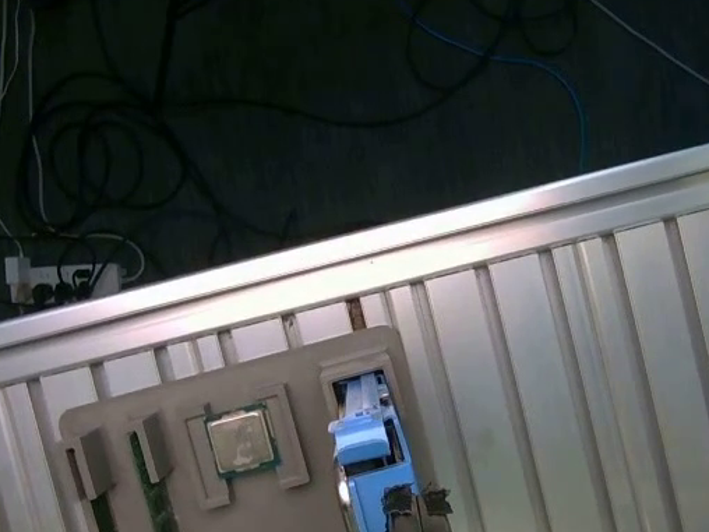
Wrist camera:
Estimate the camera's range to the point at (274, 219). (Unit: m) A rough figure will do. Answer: 1.14
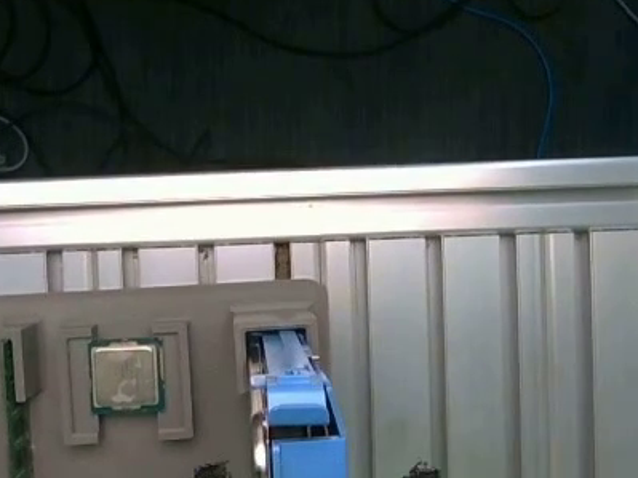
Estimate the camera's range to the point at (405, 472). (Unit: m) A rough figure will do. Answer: 0.34
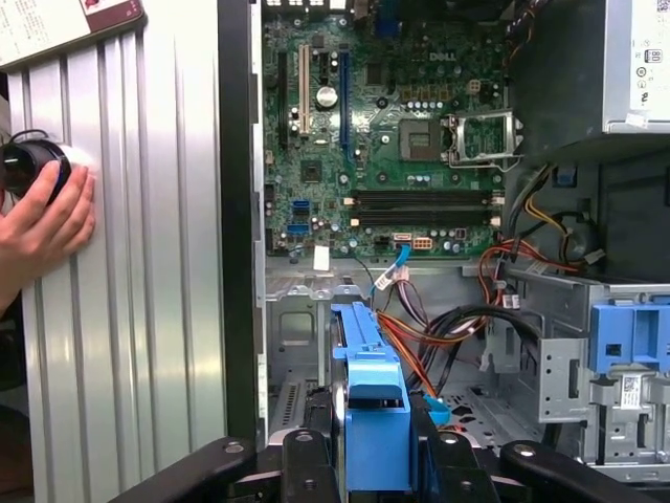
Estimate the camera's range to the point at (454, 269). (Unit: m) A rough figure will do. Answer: 0.44
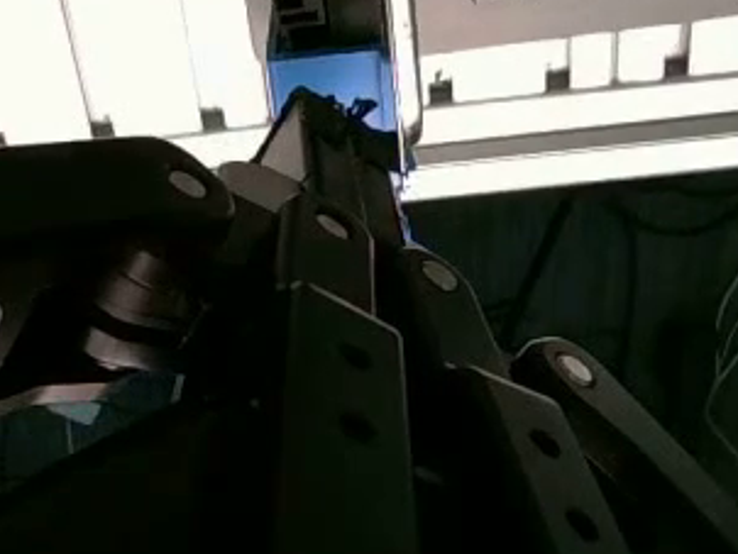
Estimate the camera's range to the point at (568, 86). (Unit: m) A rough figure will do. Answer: 0.34
